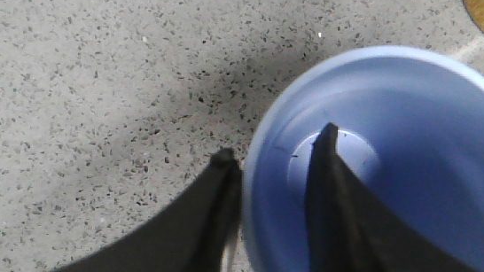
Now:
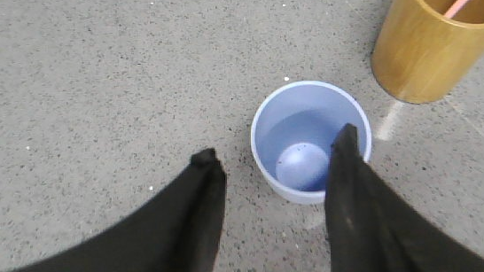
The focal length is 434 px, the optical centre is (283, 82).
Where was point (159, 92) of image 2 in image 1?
[67, 25]
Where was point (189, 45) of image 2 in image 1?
out of view
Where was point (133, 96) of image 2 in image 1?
[19, 31]
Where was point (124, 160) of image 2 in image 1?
[7, 154]
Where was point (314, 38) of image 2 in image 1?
out of view
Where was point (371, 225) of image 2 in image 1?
on the gripper
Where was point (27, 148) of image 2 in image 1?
out of view
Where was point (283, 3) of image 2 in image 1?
out of view
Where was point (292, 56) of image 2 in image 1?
out of view
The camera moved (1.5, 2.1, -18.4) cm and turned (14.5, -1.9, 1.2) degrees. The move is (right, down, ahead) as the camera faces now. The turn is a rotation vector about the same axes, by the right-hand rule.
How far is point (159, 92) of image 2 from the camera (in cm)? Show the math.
Match in image 1: (67, 25)
Lens distortion: small
Corrected for the turn = (67, 25) rotated by (-14.5, 1.9, -1.2) degrees = (85, 140)
Shift in x = 85 - 159 = -74 px
Pixels from centre = 85 - 283 = -198 px
Depth = (focal length * move right - pixels from centre * move ahead) / shift = (434 * 1.5 - (-198) * (-18.4)) / (-74) = (651 - 3643.2) / (-74) = -2992.2 / (-74) = 40.4 cm
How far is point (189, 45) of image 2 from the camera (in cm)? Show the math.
Match in image 1: out of view, so can't triangulate
Estimated depth ~ 43.0 cm
